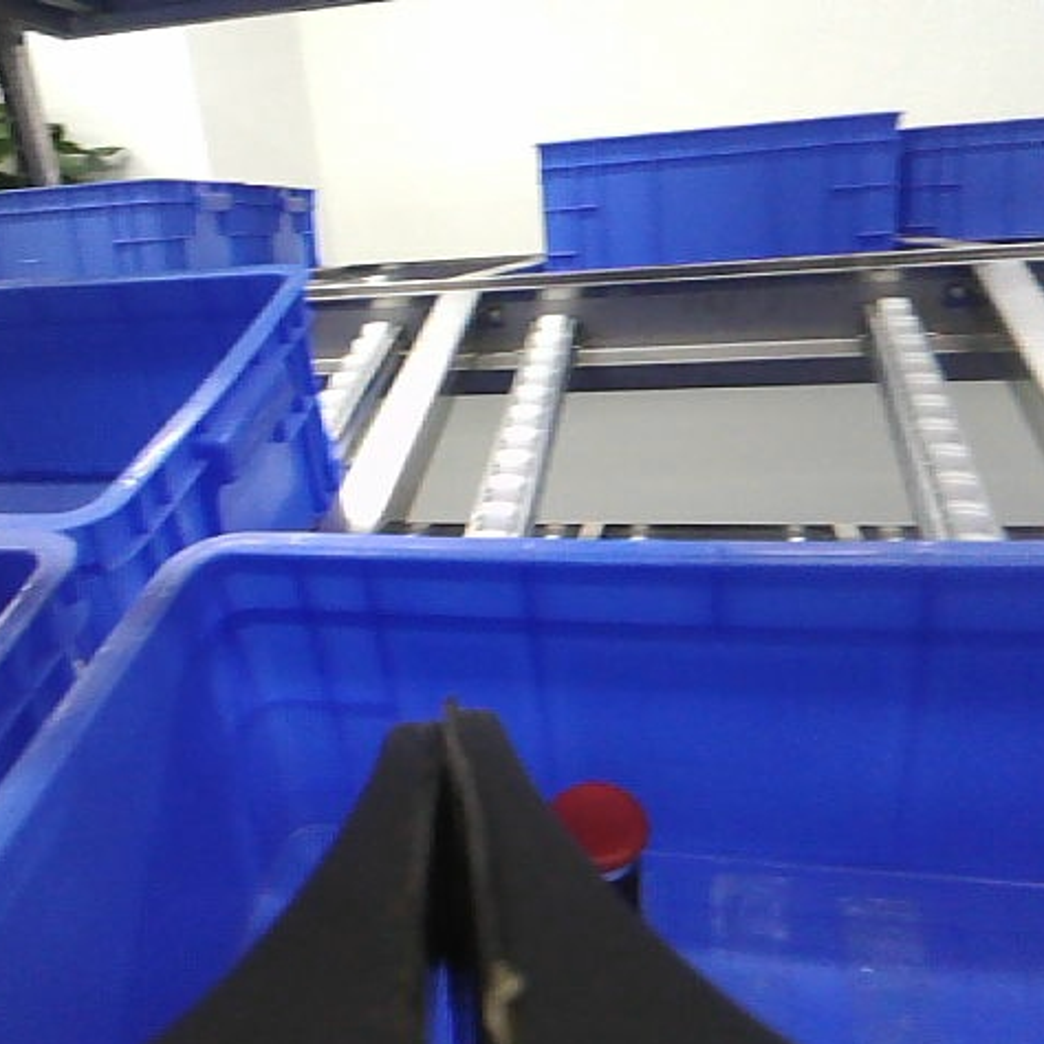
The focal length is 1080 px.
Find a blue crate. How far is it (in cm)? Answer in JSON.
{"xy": [789, 188], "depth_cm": 135.6}
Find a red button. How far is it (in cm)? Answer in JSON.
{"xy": [597, 813], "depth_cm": 40.8}
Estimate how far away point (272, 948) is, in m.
0.07
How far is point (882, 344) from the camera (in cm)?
93.1
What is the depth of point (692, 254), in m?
1.40
